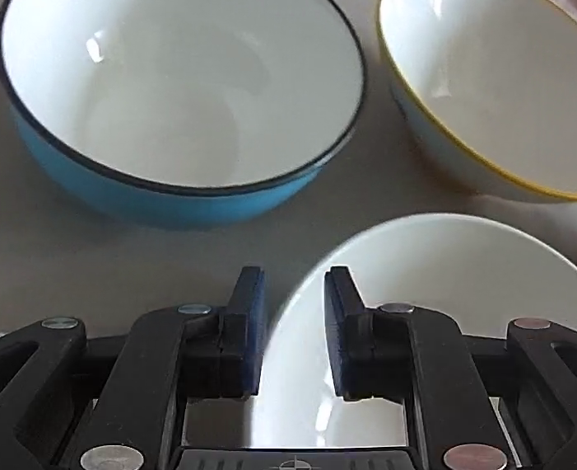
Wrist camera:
Q: how far away is pixel (202, 237) from the camera in this shot
A: Depth: 10.0 inches.
Q: Please report the distance between the lens and pixel (425, 381).
A: 3.3 inches.
Q: At what distance from the camera does pixel (194, 151) appear?
A: Roughly 10.7 inches from the viewpoint.
